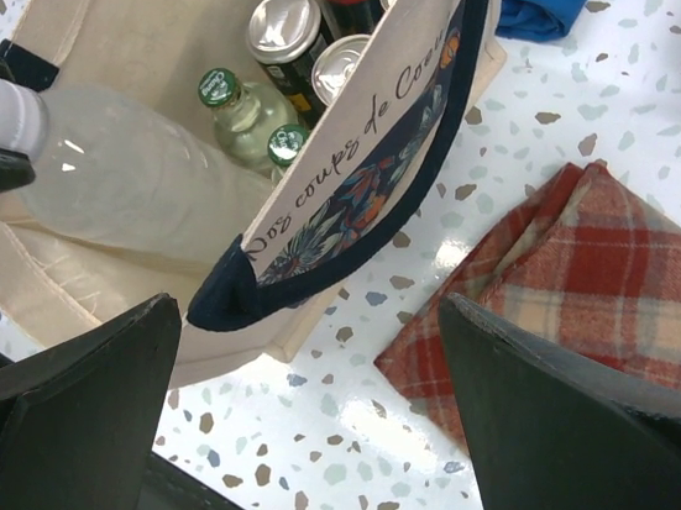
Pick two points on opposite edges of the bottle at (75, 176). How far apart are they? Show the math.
True span ≈ 6.0 cm
Opposite edges: (47, 228), (121, 95)
Apparent span = √((121 − 47)² + (228 − 95)²) = 152 px
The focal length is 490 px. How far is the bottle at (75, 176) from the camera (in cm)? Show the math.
Depth = focal length × true span / apparent span = 490 × 6.0 / 152 = 19.3 cm
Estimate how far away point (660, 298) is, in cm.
33.7
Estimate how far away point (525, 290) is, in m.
0.355
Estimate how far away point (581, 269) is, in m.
0.346
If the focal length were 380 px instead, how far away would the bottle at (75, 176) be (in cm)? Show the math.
Depth = focal length × true span / apparent span = 380 × 6.0 / 152 = 15.0 cm
